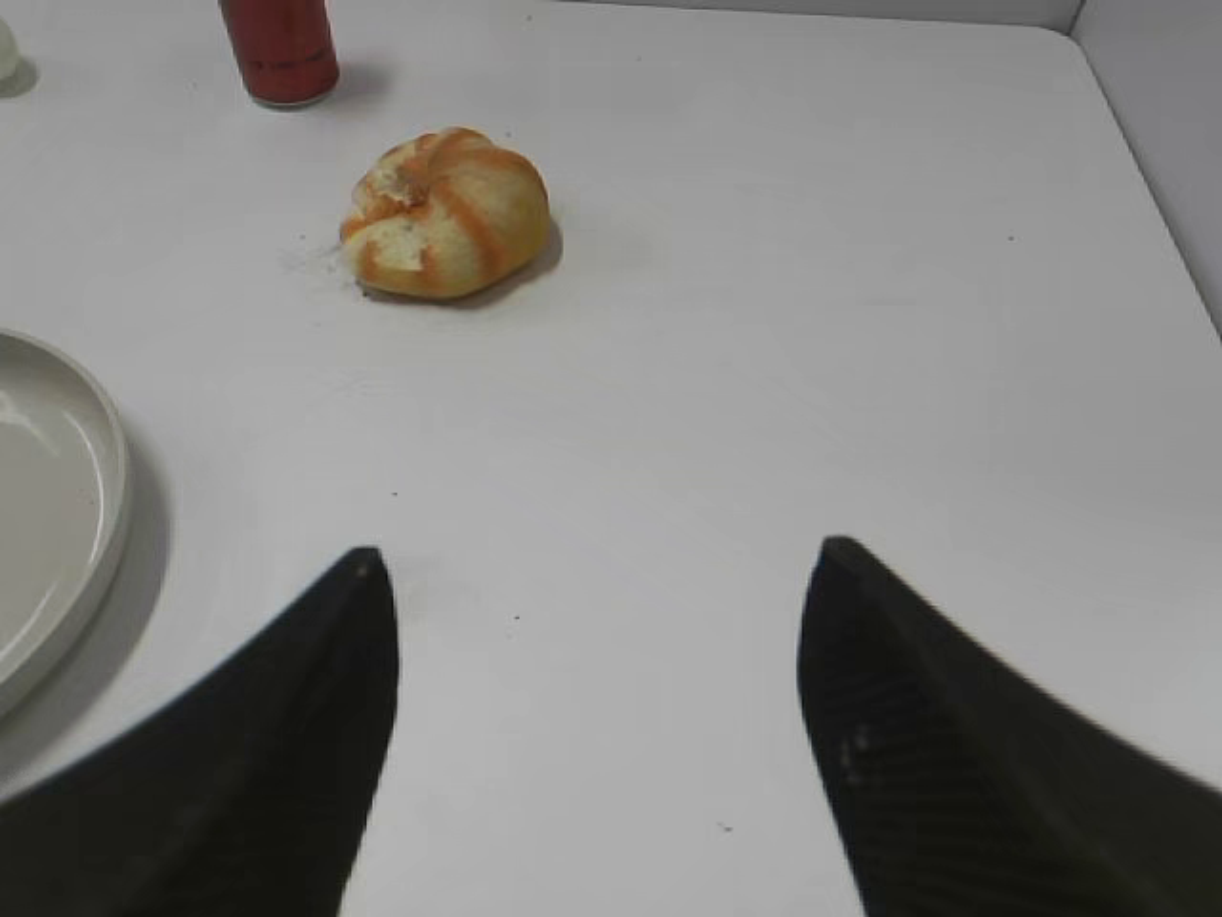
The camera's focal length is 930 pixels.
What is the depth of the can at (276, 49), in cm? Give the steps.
True span ≈ 5.6 cm
Opposite edges: (236, 58), (333, 38)
Span in the image = sqrt((333 - 236)^2 + (58 - 38)^2) = 99 px
Depth = focal length * true span / span in the image = 930 * 5.6 / 99 = 52.6 cm
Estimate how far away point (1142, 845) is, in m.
0.063
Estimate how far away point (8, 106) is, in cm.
56.7
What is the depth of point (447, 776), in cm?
31.5
